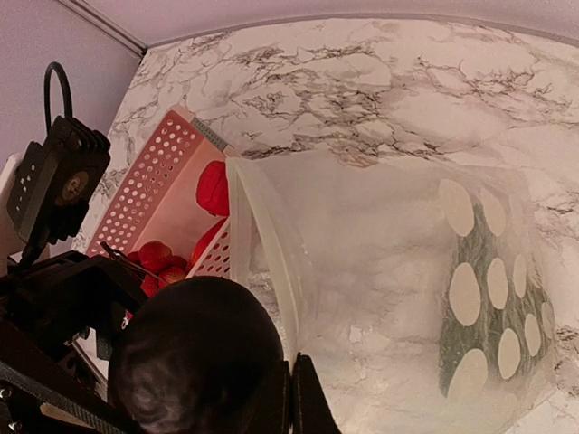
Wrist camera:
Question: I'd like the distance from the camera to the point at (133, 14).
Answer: Roughly 560 mm.

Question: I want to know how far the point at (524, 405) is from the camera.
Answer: Roughly 192 mm.

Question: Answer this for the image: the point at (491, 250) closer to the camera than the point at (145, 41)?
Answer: Yes.

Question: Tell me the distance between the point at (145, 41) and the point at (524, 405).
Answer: Roughly 985 mm.

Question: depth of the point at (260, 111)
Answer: Roughly 427 mm.

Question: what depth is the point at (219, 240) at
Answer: Roughly 306 mm.

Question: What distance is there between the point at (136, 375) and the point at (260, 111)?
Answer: Roughly 393 mm.

